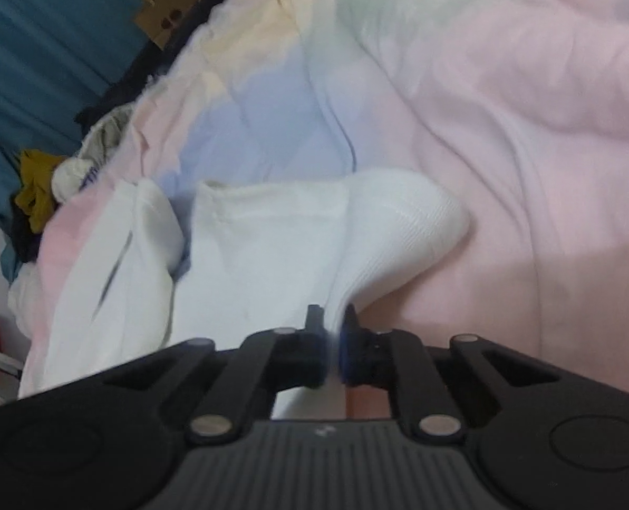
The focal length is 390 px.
(1) What depth would a depth sensor at the camera report for point column 93, row 12?
Solution: ~52.5 in
(2) What's the distance from my viewpoint to point column 307, row 142?
Solution: ~12.1 in
(3) If I'm looking through this camera, how far away is point column 219, row 162?
Solution: ~15.1 in
(4) Compute the norm of the vector from point column 93, row 12 to point column 121, row 49.
Solution: ~9.7 in
(5) What is the Euclidean distance between point column 16, row 126 and point column 307, row 142?
Solution: ~64.3 in
